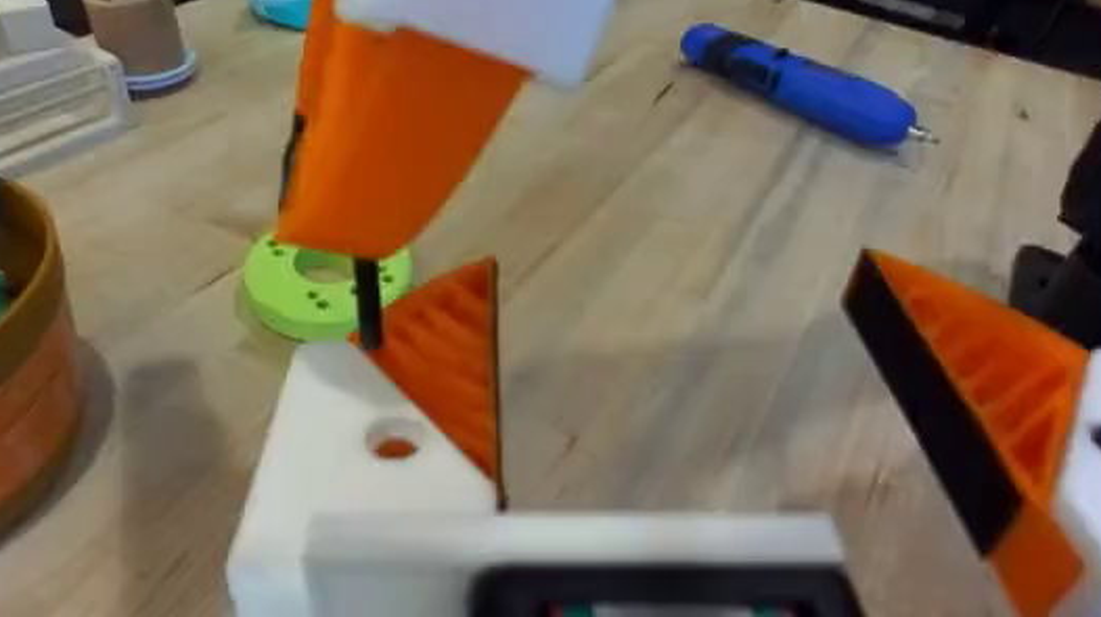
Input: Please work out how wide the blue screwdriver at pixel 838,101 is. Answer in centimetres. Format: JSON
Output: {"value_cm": 4.3}
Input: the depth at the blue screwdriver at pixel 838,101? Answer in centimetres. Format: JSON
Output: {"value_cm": 59.1}
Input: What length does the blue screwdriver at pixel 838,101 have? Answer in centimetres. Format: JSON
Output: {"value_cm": 22.4}
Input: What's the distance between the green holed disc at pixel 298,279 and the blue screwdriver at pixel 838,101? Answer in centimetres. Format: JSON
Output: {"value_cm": 43.8}
